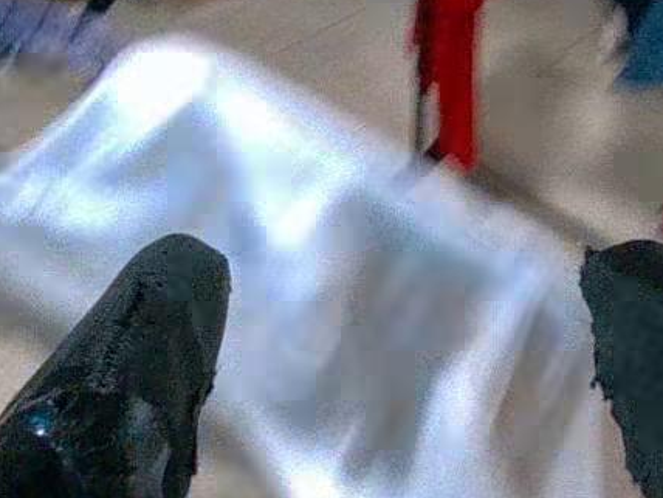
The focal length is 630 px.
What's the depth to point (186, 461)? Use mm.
approximately 77 mm
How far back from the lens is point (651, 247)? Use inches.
approximately 3.5 in
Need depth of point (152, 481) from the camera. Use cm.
approximately 7.0 cm
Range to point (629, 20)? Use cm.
approximately 70.0 cm
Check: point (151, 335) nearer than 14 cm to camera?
yep
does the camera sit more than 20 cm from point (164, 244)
nope
